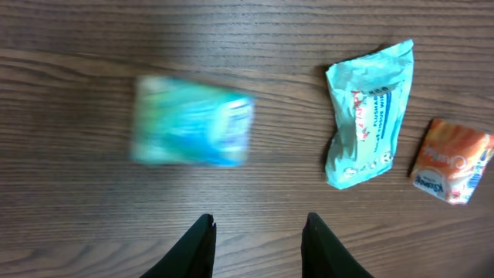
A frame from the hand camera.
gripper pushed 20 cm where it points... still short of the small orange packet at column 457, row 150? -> no
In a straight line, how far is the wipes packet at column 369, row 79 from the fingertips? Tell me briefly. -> The wipes packet at column 369, row 79 is 17.2 cm away.
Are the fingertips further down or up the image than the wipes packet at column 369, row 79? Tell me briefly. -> The fingertips are further down in the image.
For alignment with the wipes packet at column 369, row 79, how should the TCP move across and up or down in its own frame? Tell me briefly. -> Move 10.1 cm right and 2.6 cm up.
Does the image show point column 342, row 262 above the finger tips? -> No.
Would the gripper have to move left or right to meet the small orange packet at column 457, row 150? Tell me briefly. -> I'd say right.
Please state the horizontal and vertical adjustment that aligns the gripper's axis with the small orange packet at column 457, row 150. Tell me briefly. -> Go 20.0 cm right and 4.1 cm down.
